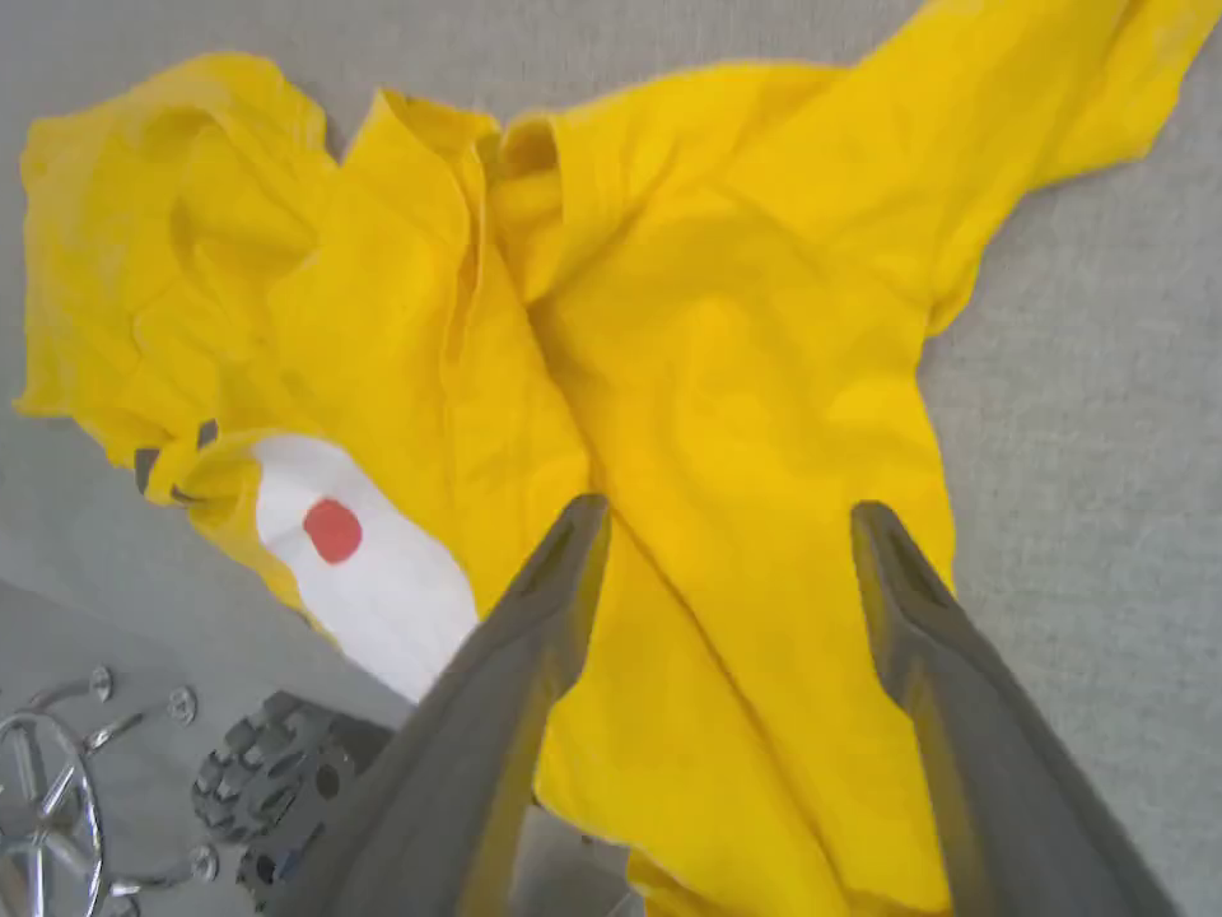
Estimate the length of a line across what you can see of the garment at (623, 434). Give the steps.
Physical size ~ 17.1 cm
Edges: (623, 92), (623, 845)
Size in the image = 845 - 92 = 753 px
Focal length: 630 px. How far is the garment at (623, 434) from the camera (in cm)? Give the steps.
Depth = focal length * physical size / size in the image = 630 * 17.1 / 753 = 14.3 cm
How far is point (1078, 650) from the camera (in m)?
0.131
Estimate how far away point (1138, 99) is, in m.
0.122
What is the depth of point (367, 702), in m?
0.211
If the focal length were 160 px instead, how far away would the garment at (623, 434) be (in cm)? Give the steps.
Depth = focal length * physical size / size in the image = 160 * 17.1 / 753 = 3.6 cm
